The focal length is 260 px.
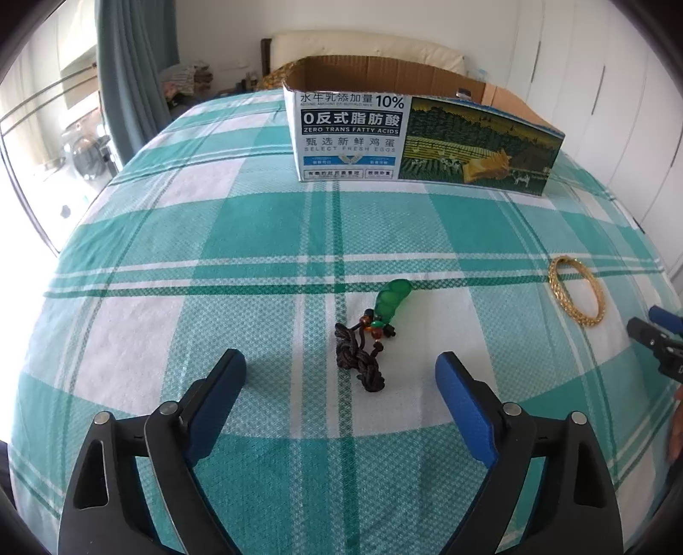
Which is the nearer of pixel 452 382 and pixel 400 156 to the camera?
pixel 452 382

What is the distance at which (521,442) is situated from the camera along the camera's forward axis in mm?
49

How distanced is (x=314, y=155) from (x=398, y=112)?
0.245ft

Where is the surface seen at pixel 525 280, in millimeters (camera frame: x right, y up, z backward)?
(132, 2, -153)

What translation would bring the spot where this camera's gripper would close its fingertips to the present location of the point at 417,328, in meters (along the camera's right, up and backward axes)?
(0.041, 0.011, 0.000)

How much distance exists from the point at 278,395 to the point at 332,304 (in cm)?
5.5

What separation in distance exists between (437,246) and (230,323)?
0.450 ft

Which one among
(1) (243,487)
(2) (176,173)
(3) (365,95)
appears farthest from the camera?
(2) (176,173)

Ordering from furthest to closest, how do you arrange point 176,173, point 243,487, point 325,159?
point 176,173, point 325,159, point 243,487

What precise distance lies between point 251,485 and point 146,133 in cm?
177.0

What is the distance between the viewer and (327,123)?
17.1 centimetres

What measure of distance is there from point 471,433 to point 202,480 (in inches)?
4.29

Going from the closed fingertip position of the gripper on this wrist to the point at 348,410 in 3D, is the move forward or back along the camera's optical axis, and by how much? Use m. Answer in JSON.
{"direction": "back", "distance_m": 0.026}

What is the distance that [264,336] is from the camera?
125mm

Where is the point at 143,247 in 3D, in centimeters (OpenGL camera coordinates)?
(-15.1, 2.7, -16.2)

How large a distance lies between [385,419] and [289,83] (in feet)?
0.884

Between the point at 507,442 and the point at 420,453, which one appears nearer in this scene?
the point at 507,442

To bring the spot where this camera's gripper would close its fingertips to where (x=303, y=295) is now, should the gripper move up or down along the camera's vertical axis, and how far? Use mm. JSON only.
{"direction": "up", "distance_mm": 28}

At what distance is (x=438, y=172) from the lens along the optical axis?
0.689ft

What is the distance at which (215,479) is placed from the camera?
0.263 feet

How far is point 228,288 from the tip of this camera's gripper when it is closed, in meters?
0.071

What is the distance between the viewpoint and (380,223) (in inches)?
7.07

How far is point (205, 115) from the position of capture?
382 mm

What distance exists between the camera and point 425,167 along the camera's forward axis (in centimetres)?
20.6

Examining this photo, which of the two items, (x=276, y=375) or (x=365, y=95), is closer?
(x=276, y=375)

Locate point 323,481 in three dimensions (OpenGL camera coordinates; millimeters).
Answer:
(-6, -81, -85)

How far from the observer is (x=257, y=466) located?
0.284ft
